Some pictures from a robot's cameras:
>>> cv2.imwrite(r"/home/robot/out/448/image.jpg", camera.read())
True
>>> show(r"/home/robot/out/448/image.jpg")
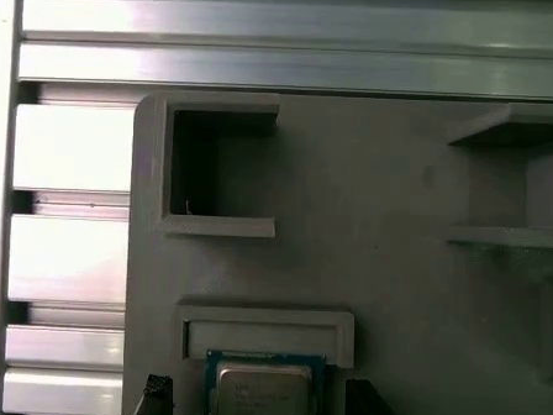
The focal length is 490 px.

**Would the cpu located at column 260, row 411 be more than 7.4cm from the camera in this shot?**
Yes

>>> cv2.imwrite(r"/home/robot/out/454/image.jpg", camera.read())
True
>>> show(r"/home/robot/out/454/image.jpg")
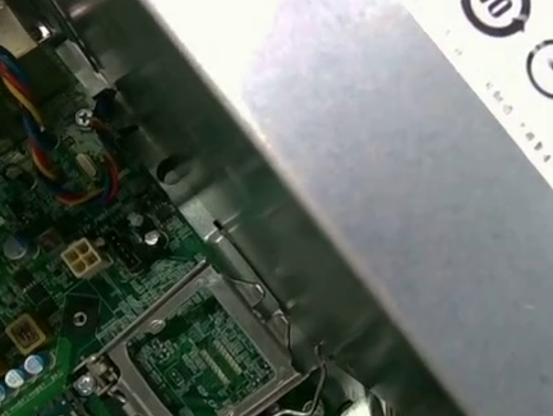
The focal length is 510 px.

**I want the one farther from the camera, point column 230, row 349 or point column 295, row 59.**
Point column 230, row 349

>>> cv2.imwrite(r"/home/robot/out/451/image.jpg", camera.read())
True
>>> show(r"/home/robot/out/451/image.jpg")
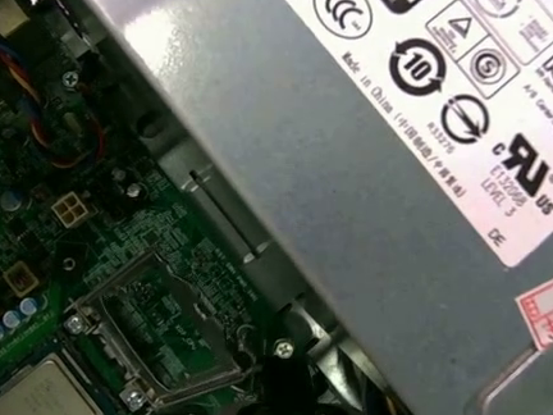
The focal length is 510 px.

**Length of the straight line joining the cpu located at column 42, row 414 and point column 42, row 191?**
8.2cm

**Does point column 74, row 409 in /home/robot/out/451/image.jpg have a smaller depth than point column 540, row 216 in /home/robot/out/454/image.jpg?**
No

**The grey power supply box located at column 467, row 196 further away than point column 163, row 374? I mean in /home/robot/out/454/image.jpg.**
No

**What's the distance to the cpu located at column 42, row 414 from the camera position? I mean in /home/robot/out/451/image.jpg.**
18.4cm

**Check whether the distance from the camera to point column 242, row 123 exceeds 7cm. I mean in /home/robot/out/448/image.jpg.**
Yes

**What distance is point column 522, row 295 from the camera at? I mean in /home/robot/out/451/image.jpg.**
6.0cm

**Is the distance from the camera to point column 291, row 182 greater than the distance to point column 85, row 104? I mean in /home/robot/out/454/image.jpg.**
No

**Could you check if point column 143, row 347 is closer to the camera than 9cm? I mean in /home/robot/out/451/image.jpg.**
No

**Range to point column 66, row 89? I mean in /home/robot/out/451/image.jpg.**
19.1cm

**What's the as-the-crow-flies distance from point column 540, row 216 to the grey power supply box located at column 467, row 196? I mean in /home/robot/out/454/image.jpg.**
0.7cm

